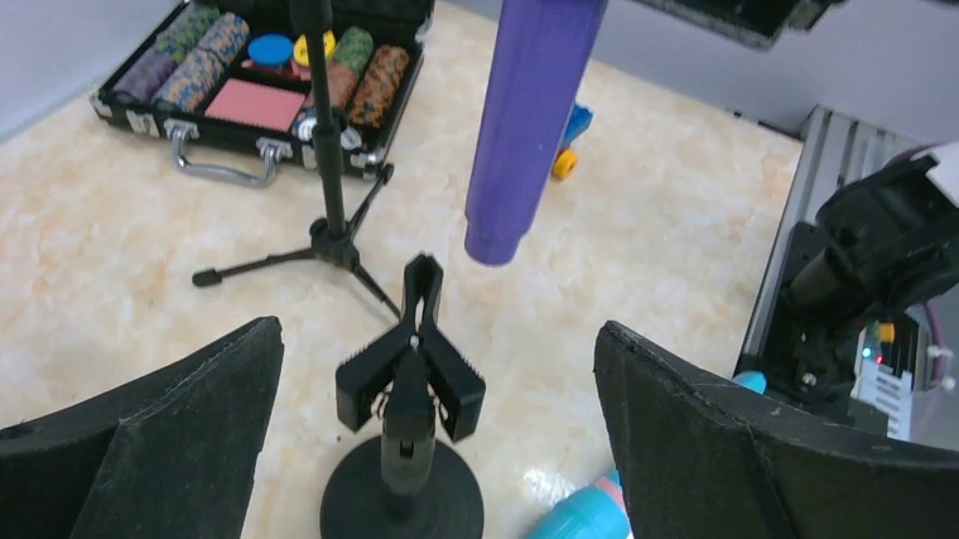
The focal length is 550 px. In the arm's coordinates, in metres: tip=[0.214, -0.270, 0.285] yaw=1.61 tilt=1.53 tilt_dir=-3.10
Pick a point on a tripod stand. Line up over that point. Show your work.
Tripod stand: at (332, 232)
Where the gripper would land: (427, 403)
Offset right in the image: about -0.075 m
Offset up in the image: about 0.213 m
Image right, in the arm's axes = (cos(yaw), sin(yaw)) = (cos(1.61), sin(1.61)) = (-0.039, 0.999)
Image up, in the arm's axes = (-sin(yaw), cos(yaw)) = (-0.999, -0.039)
Move = offset right * image right + offset up * image up = -0.075 * (-0.039, 0.999) + 0.213 * (-0.999, -0.039) = (-0.210, -0.083) m
New position = tip + move = (0.214, -0.270) + (-0.210, -0.083) = (0.004, -0.353) m
Distance to move = sqrt((-0.210)^2 + (-0.083)^2) = 0.226 m
Lined up already (within 0.02 m)? 0.226 >= 0.02, so no
